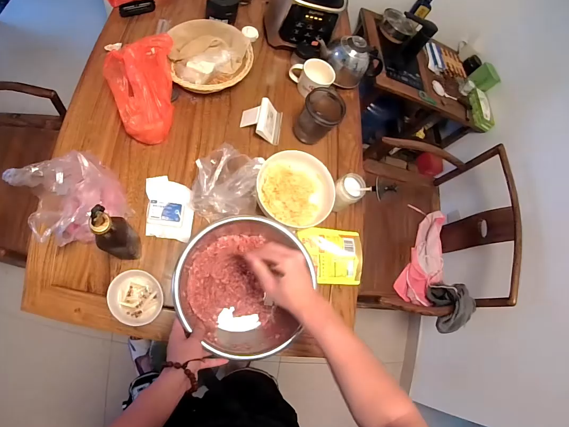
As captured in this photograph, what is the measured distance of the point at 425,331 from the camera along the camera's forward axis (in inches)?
58.58

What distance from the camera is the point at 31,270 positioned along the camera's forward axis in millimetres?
553

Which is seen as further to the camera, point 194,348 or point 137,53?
point 137,53

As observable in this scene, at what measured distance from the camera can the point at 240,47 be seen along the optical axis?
2.554 feet

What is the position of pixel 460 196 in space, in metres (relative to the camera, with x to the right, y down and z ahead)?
(0.868, -0.087, 1.426)

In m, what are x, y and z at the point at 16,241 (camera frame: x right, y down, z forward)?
(-0.897, 0.090, 0.828)

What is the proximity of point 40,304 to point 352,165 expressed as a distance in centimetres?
83.8

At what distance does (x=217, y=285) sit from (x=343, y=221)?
0.34m

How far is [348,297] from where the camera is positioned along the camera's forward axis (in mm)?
762

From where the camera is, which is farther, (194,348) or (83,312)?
(83,312)

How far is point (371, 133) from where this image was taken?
1.73 meters

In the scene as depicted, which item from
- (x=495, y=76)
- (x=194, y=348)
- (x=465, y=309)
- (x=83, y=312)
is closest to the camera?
(x=194, y=348)

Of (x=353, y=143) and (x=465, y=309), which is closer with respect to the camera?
(x=353, y=143)

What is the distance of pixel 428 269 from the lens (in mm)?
1224

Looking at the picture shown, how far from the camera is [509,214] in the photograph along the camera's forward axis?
0.96 metres

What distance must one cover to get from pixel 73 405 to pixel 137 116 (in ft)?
4.58

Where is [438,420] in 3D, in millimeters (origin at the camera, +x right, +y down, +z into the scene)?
(777, 926, 1177)

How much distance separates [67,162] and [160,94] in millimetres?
280

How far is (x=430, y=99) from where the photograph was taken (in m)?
1.21

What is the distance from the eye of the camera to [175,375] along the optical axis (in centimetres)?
43.6

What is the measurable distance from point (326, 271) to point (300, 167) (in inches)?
9.80

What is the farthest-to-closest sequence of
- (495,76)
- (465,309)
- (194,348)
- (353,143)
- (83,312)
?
1. (495,76)
2. (465,309)
3. (353,143)
4. (83,312)
5. (194,348)

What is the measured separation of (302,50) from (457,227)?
88.5cm
